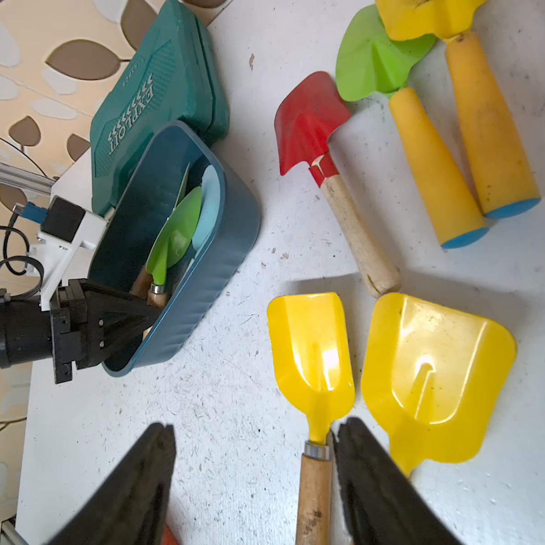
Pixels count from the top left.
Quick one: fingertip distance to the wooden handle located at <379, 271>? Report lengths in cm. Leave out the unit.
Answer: 14.4
